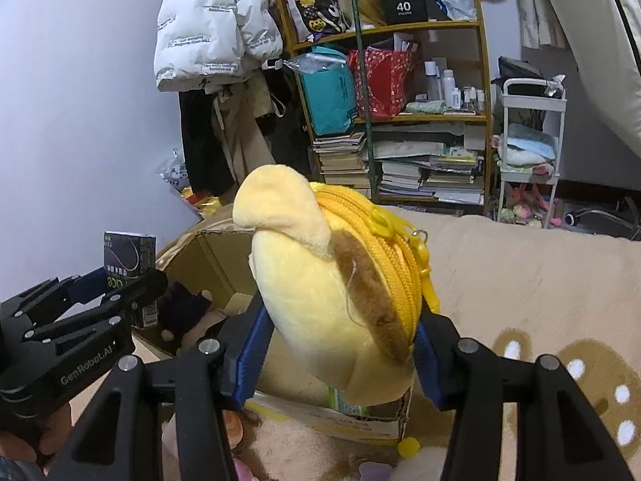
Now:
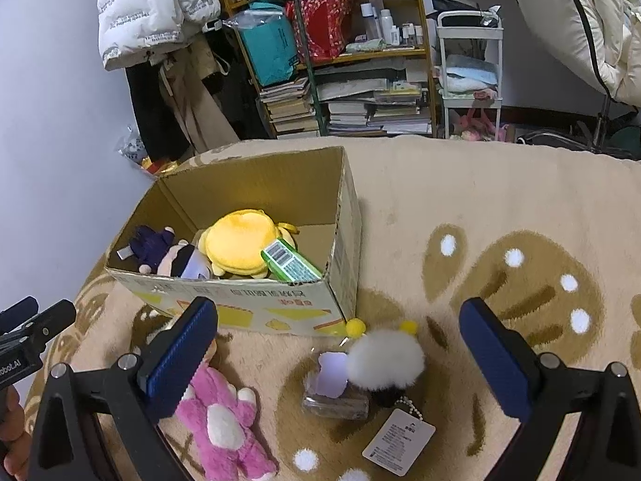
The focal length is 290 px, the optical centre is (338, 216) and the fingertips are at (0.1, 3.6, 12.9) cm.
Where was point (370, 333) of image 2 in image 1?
[422, 452]
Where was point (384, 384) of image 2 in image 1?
out of view
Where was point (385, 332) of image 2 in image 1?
[437, 451]
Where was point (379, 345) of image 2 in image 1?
[433, 468]
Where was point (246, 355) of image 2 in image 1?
[275, 447]
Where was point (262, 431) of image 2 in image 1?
out of view
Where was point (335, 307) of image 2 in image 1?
[396, 432]
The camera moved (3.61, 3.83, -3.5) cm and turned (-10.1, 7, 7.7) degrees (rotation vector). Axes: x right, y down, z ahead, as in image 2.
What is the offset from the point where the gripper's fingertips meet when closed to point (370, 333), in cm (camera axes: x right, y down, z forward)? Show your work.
In image 1: (422, 452)
Lens distortion: too large to triangulate
Depth ≈ 21.6 cm
Right of the camera ≈ 2.5 cm
Down from the camera ≈ 9.3 cm
From the fingertips = (right, down, depth) − fingertips = (2.5, 9.3, 21.6) − (0.1, 3.6, 12.9) = (2.4, 5.7, 8.7) cm
Between the fingers? no
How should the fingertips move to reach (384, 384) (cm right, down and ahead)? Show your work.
In image 1: out of view, so can't triangulate
Depth ≈ 18.4 cm
Right of the camera ≈ 3.4 cm
Down from the camera ≈ 12.3 cm
From the fingertips = (right, down, depth) − fingertips = (3.4, 12.3, 18.4) − (0.1, 3.6, 12.9) = (3.3, 8.7, 5.5) cm
Between the fingers? no
